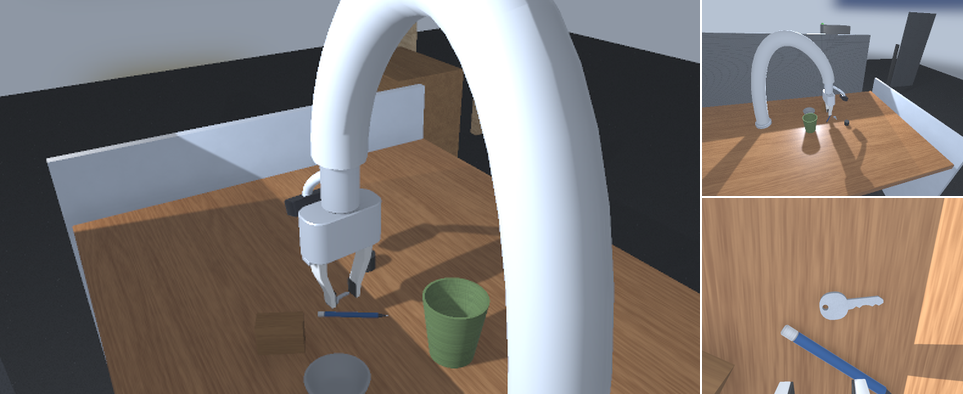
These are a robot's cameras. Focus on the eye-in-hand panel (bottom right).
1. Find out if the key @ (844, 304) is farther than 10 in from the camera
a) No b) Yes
a
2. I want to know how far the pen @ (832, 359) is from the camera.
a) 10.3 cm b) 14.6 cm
b
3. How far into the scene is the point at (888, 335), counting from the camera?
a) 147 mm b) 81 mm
a
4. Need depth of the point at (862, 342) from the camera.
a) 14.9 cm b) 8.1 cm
a
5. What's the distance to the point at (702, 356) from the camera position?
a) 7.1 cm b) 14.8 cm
b
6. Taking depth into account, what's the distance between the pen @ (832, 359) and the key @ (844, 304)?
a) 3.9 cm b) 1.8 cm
a
